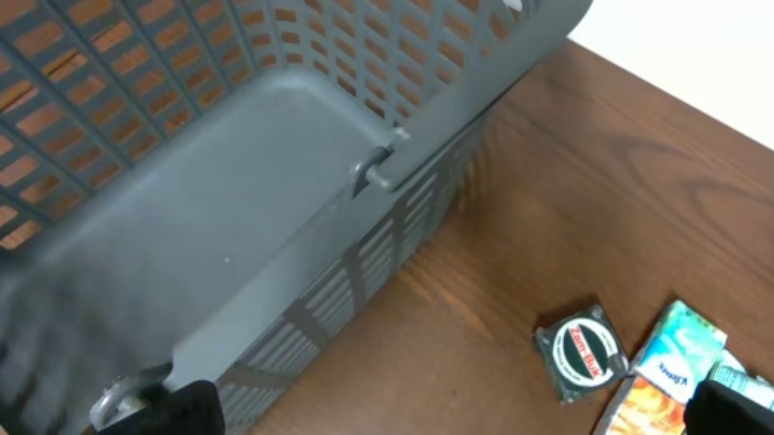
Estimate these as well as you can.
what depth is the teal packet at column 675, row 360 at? Around 15.6 inches
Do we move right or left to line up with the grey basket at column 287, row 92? Left
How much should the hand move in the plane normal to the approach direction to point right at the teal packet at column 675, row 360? 7.3 inches to the right, 7.5 inches down
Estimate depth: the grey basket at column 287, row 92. Around 18.4 inches
